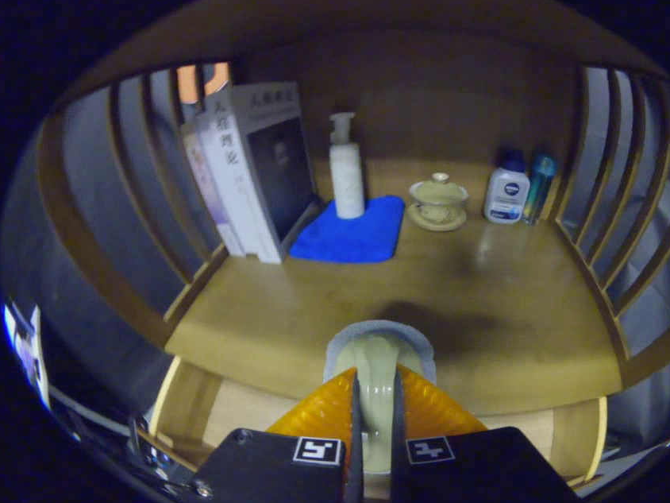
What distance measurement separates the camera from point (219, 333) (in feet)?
0.835

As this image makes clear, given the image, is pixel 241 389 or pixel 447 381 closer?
pixel 447 381

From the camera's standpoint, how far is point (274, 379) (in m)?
0.202

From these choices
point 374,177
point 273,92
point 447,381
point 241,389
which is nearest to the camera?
point 447,381

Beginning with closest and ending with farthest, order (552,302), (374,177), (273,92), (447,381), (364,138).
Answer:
(447,381) → (552,302) → (273,92) → (364,138) → (374,177)

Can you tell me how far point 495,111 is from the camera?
0.811 feet

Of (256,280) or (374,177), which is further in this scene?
(374,177)

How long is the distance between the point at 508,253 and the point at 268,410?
40.2cm

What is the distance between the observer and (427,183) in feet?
1.096

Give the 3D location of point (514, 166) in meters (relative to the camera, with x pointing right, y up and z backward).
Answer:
(0.240, 0.143, -0.270)

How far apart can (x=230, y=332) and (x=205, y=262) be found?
13.9 cm

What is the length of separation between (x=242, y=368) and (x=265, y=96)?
340 mm

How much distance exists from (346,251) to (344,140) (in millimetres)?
174

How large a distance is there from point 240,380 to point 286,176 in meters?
0.283

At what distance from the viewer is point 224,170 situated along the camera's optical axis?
0.262 m

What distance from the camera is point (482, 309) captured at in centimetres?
22.4

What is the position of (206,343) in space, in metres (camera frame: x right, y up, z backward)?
(-0.152, -0.113, -0.244)

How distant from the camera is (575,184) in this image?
9.34 inches

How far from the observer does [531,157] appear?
27.0 centimetres

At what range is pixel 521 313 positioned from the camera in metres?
0.206

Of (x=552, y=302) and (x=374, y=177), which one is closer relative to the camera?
(x=552, y=302)

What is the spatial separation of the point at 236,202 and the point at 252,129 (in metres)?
0.101

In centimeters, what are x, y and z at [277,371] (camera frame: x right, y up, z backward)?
(-5.8, -12.4, -20.8)
